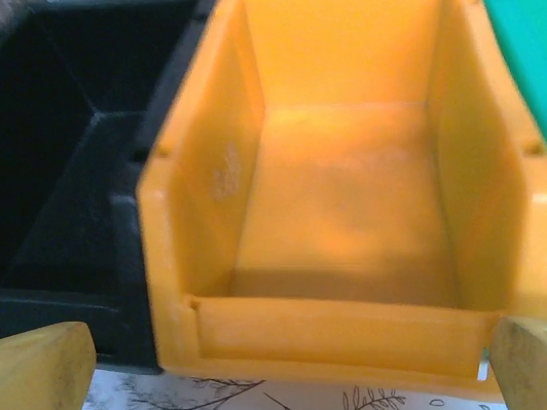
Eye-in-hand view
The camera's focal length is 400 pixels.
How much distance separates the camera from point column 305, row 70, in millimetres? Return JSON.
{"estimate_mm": 230}
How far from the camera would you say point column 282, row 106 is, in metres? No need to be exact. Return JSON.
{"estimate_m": 0.25}
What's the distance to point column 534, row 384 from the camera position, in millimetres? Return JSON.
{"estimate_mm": 79}
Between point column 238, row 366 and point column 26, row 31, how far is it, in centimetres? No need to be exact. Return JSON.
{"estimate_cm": 22}
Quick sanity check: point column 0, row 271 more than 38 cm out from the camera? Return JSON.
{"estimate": false}
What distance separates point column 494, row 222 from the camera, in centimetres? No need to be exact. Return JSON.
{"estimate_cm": 13}
